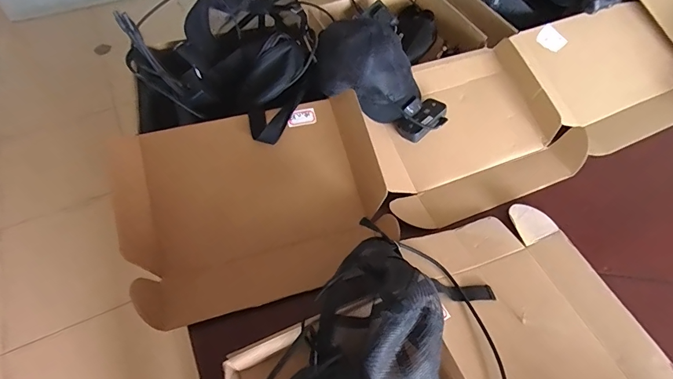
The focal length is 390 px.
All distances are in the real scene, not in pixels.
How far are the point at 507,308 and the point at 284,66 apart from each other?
0.559 m

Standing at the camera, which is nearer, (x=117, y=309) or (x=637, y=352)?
(x=637, y=352)

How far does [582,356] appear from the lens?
0.565 metres

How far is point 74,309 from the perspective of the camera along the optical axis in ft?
4.200

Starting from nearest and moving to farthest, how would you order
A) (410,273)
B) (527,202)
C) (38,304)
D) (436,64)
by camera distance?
(410,273), (527,202), (436,64), (38,304)

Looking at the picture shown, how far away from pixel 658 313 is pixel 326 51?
0.713 metres

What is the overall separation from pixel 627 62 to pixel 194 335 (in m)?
1.103

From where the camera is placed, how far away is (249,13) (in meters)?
0.841

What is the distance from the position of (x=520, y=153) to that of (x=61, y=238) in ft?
4.879

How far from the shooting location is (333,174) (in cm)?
70.4

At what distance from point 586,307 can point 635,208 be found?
0.248 metres

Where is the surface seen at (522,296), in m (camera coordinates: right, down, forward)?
(0.292, 0.167, 0.610)

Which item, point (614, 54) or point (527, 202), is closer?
point (527, 202)

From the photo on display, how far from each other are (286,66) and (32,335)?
1.223 metres

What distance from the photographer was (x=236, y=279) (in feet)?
1.985

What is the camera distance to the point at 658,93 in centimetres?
91.0

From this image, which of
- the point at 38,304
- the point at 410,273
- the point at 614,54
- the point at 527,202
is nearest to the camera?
the point at 410,273

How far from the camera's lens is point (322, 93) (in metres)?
0.735

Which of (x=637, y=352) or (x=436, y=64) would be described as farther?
(x=436, y=64)

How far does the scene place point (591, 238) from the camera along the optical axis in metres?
0.694

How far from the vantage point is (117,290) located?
1320 millimetres

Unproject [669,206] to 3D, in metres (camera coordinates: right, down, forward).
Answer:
(0.622, 0.032, 0.729)

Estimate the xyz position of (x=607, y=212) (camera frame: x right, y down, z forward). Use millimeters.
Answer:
(503, 43, 725)
